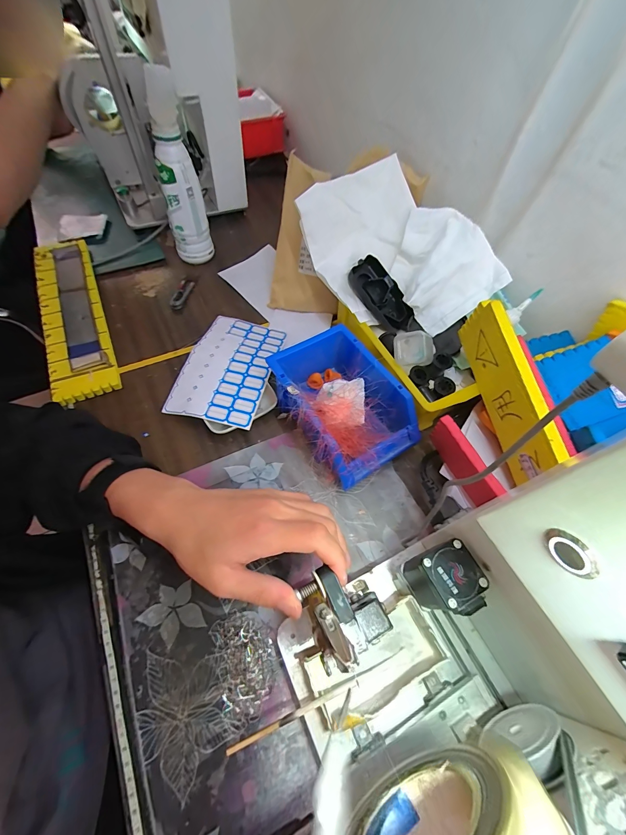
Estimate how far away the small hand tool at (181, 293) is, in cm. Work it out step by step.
Edge pixels: (190, 279), (173, 310)
Actual span across the line of sight ≈ 6.2 cm
Span in pixels = √((190 − 173)² + (310 − 279)²) = 35 px
Focal length ≈ 320 px
Depth = focal length × actual span ÷ span in pixels = 320 × 6.2 ÷ 35 = 56.7 cm
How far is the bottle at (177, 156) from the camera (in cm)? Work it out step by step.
Edge pixels: (152, 64), (199, 264)
Actual span across the line of sight ≈ 33.1 cm
Span in pixels = √((199 − 152)² + (264 − 64)²) = 205 px
Depth = focal length × actual span ÷ span in pixels = 320 × 33.1 ÷ 205 = 51.7 cm
